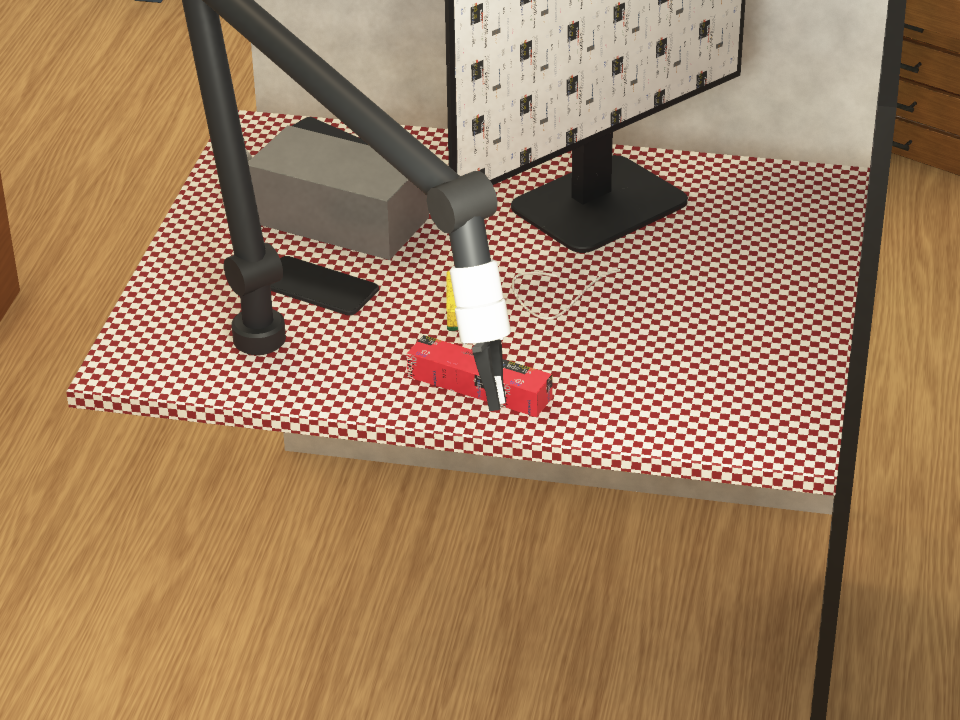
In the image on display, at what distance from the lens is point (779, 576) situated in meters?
3.80

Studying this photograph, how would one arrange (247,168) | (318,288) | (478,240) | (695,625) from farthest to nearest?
(695,625), (318,288), (247,168), (478,240)

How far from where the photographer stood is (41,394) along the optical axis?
423.8 cm

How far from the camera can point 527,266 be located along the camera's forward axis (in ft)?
10.14

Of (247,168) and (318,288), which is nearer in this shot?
(247,168)

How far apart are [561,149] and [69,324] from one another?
1635mm

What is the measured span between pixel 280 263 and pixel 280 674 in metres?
0.99

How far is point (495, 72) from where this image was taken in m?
2.94

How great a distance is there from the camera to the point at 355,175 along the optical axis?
3.10 metres

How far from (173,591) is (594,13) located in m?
1.35

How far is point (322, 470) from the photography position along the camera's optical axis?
13.272ft

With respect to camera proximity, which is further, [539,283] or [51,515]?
[51,515]

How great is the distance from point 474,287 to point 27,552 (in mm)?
1695

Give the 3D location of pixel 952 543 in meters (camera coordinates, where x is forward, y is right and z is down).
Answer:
(3.865, 0.825, 0.320)

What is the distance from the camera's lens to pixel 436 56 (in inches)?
139.09

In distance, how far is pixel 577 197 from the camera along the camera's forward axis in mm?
3203

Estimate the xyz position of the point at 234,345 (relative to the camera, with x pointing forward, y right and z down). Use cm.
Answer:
(294.4, -32.6, -1.9)
